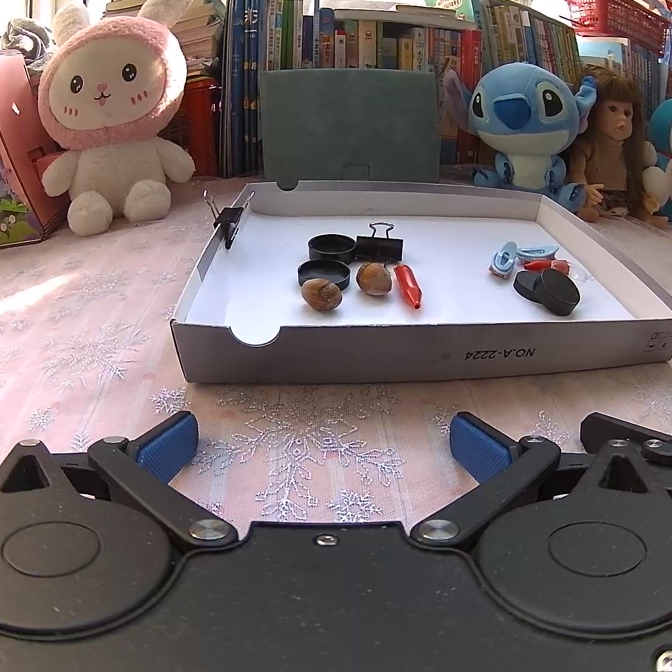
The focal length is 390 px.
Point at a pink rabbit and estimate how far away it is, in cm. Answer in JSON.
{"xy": [112, 113], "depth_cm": 29.9}
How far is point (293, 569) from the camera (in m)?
0.051
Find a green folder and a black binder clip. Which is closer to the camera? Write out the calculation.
Green folder: at (349, 126), depth ≈ 41.7 cm
Black binder clip: at (379, 247), depth ≈ 26.8 cm
Compare the depths: 26.8 < 41.7
Answer: black binder clip
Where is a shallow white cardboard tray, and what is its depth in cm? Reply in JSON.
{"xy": [433, 352], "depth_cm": 16.6}
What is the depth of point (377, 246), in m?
0.268
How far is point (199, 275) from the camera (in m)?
0.200
